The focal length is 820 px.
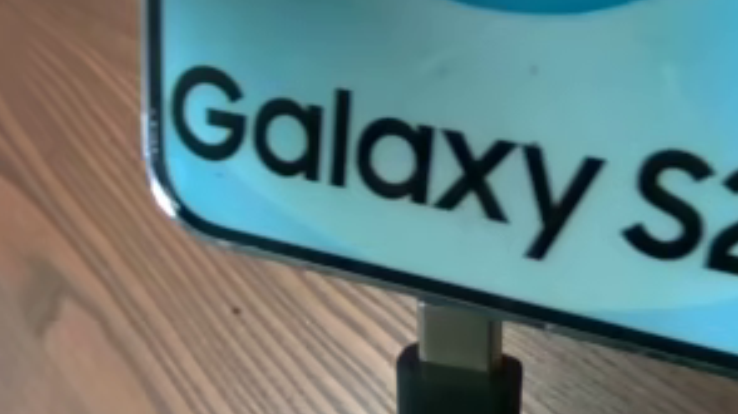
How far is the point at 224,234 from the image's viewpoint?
0.270 feet

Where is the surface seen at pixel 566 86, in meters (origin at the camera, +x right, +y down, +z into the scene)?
(0.016, -0.009, 0.064)

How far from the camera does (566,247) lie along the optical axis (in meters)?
0.066

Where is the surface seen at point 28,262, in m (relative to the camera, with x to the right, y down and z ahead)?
(-0.179, 0.031, 0.453)

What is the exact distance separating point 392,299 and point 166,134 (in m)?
0.184

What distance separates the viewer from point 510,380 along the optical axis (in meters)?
0.079

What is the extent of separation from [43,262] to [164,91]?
39.0 centimetres

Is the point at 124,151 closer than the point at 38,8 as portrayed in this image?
Yes

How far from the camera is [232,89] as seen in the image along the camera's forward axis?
0.078m

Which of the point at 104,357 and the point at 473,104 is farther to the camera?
the point at 104,357

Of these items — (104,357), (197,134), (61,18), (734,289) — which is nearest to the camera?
(734,289)

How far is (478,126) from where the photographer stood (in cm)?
6.8

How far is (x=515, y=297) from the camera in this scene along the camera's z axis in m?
0.069

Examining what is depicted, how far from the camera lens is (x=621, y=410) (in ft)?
0.653

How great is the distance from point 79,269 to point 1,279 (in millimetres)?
93

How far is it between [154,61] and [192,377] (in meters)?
0.272

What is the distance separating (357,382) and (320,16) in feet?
0.686

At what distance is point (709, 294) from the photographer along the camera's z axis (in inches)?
2.44

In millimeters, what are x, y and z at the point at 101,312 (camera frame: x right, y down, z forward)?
(-124, 50, 394)

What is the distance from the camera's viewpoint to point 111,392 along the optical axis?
14.98 inches

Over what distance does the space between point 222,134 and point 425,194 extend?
0.021 m

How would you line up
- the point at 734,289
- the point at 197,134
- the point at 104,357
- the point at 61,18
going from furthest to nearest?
1. the point at 61,18
2. the point at 104,357
3. the point at 197,134
4. the point at 734,289
